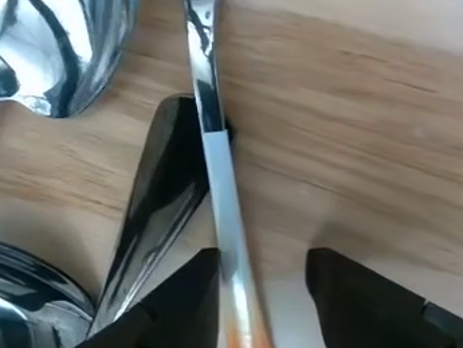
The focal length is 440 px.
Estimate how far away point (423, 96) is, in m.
0.087
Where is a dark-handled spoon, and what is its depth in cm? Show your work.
Location: (153, 215)
Edge pixels: (126, 210), (184, 227)
Size in pixels = sqrt((184 - 126)**2 + (227 - 210)**2) = 60 px
Real size ~ 1.5 cm
Distance = focal length * real size / size in pixels = 440 * 1.5 / 60 = 11.0 cm
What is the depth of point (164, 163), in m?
0.105
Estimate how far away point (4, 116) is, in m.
0.111
